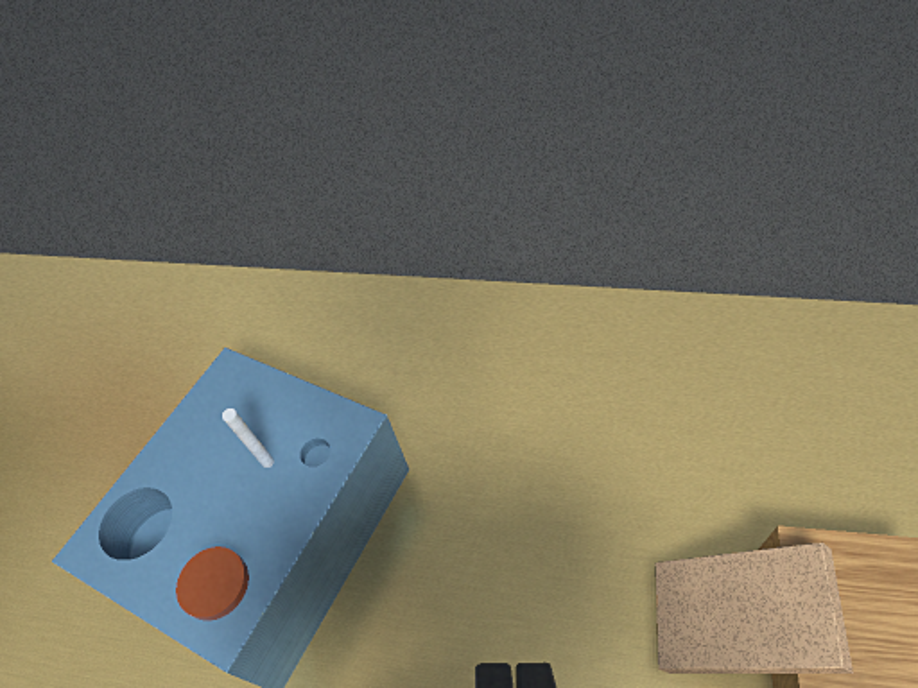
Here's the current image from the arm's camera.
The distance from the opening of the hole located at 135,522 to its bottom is 1 inch.
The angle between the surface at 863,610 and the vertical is 90°.
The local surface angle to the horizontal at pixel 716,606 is 39°.
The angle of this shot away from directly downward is 35°.
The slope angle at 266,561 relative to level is 0°.
